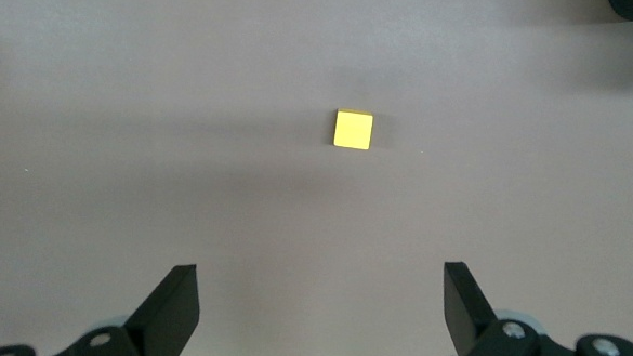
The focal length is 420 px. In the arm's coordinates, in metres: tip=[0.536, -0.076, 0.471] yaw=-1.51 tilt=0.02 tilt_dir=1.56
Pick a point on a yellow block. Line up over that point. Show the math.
Yellow block: at (353, 130)
Spot straight below the gripper: (345, 126)
Error right in the picture ≈ 0.011 m
Error up in the picture ≈ -0.007 m
Picture right, in the arm's axes = (cos(yaw), sin(yaw)) = (cos(-1.51), sin(-1.51)) = (0.061, -0.998)
Picture up, in the arm's axes = (-sin(yaw), cos(yaw)) = (0.998, 0.061)
Move = error right × picture right + error up × picture up = 0.011 × (0.061, -0.998) + (-0.007) × (0.998, 0.061) = (-0.006, -0.011) m
Goal = tip + move = (0.536, -0.076) + (-0.006, -0.011) = (0.530, -0.087) m
Length of the move = √((-0.006)² + (-0.011)²) = 0.013 m
Lined up before the move (within 0.02 m)? 0.013 < 0.02, so yes
